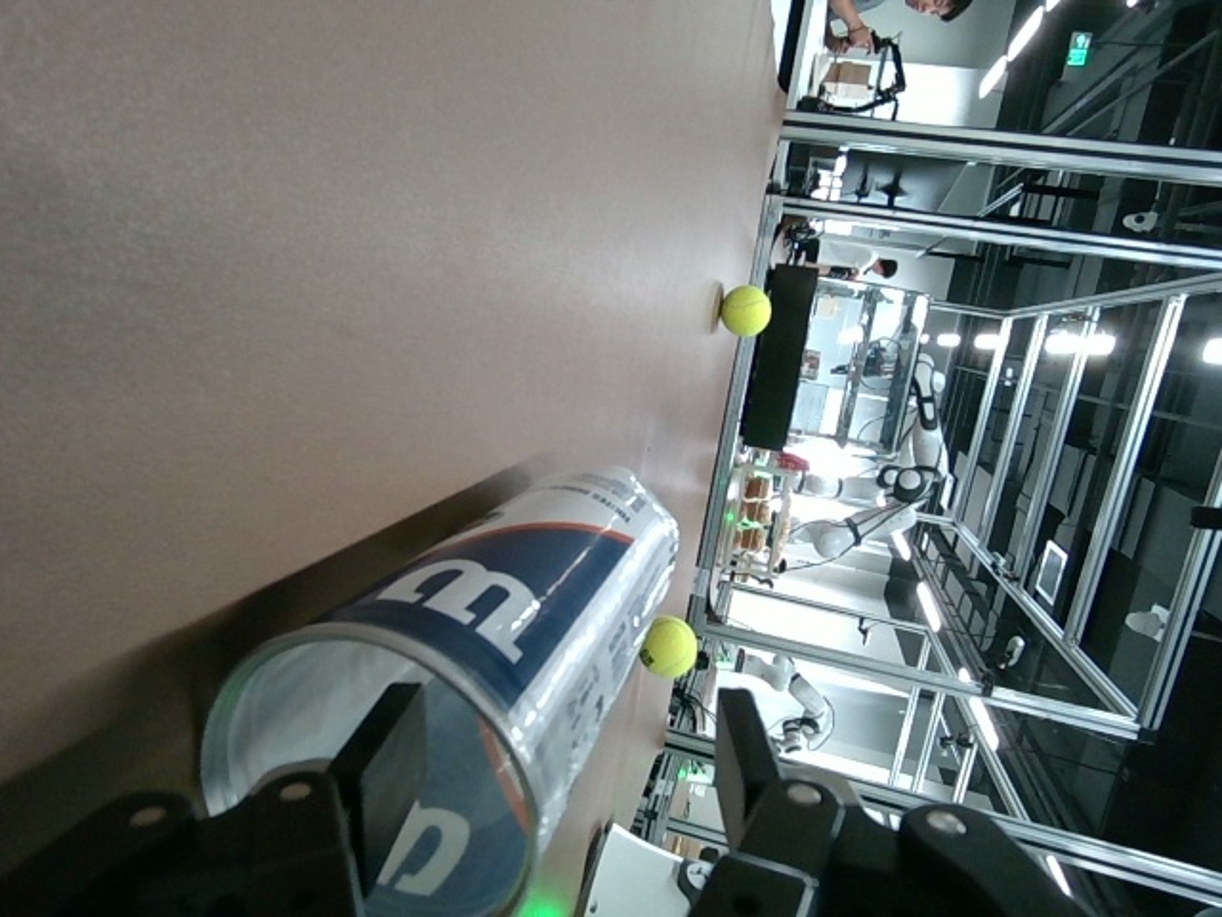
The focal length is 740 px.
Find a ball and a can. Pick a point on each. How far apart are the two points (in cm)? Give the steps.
Ball: at (669, 650), depth ~ 81.5 cm
Can: at (520, 619), depth ~ 17.0 cm
Gap in the image plane ~ 18.5 cm
Depth gap = 81.5 - 17.0 = 64.5 cm
Total distance = sqrt(gap in the image plane**2 + depth gap**2) = sqrt(18.5**2 + 64.5**2) = 67.1 cm
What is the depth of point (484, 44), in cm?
21.7
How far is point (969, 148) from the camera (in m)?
1.24
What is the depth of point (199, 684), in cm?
15.1
